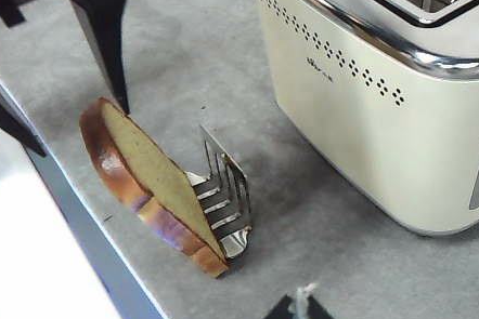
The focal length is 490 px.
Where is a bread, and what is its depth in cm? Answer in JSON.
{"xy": [150, 185], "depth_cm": 31.3}
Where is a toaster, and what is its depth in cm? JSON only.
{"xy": [426, 83], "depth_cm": 27.1}
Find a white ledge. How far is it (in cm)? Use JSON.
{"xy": [25, 279], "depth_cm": 41.9}
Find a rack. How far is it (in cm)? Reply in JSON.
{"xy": [225, 197], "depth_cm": 44.4}
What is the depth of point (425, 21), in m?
0.28
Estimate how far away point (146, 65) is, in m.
0.58
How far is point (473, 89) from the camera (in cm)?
26.5
